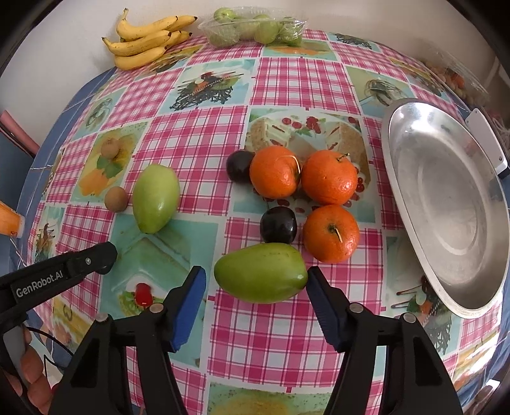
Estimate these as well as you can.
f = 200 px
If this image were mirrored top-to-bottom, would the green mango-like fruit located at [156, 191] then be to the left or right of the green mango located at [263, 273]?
left
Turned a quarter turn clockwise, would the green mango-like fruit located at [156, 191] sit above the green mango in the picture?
yes
